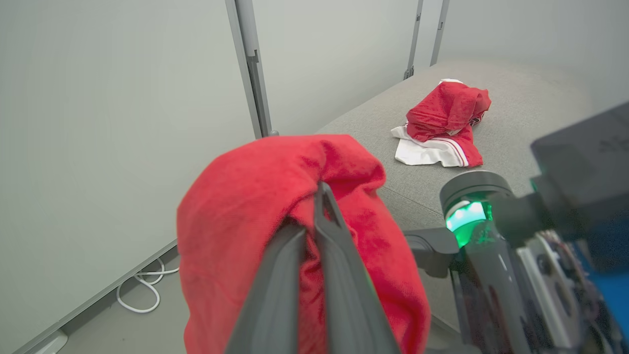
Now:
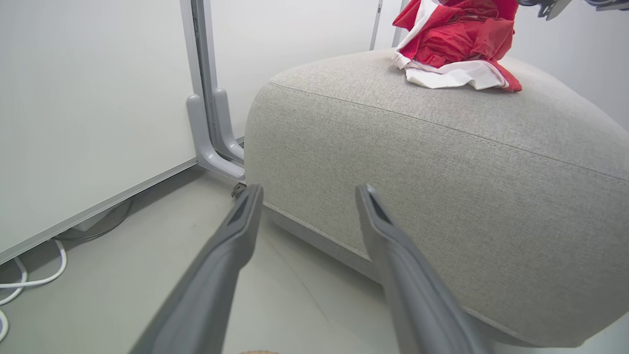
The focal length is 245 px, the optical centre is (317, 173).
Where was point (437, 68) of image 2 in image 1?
[421, 142]
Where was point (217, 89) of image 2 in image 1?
[271, 131]
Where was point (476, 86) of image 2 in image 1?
[443, 165]
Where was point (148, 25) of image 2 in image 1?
[224, 104]
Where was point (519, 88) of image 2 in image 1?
[479, 164]
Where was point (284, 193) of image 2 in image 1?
hidden
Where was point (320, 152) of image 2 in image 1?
hidden
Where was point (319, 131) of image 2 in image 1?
hidden
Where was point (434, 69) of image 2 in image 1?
[419, 143]
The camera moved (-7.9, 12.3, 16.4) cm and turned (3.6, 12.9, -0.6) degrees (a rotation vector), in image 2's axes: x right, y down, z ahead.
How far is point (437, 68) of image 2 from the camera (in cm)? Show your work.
In image 1: (421, 142)
Lens distortion: small
Corrected for the turn = (421, 142) rotated by (-3.6, -12.9, 0.6) degrees = (360, 160)
Disparity in y = 160 - 68 = 92 px
Pixels from centre = 160 - 173 = -13 px
Depth = (focal length * move down - pixels from centre * move ahead) / disparity = (245 * 12.3 - (-13) * 16.4) / 92 = (3013.5 - (-213.2)) / 92 = 3226.7 / 92 = 35.1 cm
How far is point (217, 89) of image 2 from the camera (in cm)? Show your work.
In image 1: (271, 131)
Lens distortion: small
Corrected for the turn = (271, 131) rotated by (-3.6, -12.9, 0.6) degrees = (211, 144)
Disparity in y = 144 - 89 = 55 px
Pixels from centre = 144 - 173 = -29 px
Depth = (focal length * move down - pixels from centre * move ahead) / disparity = (245 * 12.3 - (-29) * 16.4) / 55 = (3013.5 - (-475.6)) / 55 = 3489.1 / 55 = 63.4 cm
